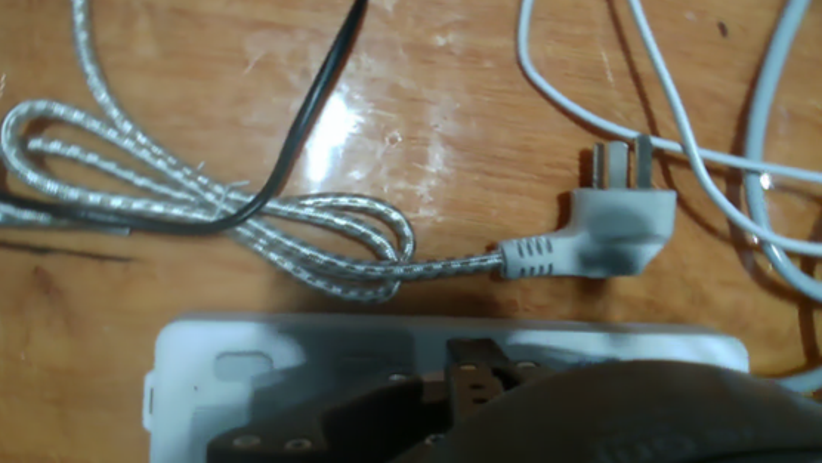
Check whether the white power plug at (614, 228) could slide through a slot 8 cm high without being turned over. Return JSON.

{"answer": true}

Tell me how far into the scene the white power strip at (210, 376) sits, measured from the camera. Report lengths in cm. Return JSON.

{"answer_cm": 23.5}

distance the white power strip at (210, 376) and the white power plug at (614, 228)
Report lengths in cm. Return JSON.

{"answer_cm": 15.4}

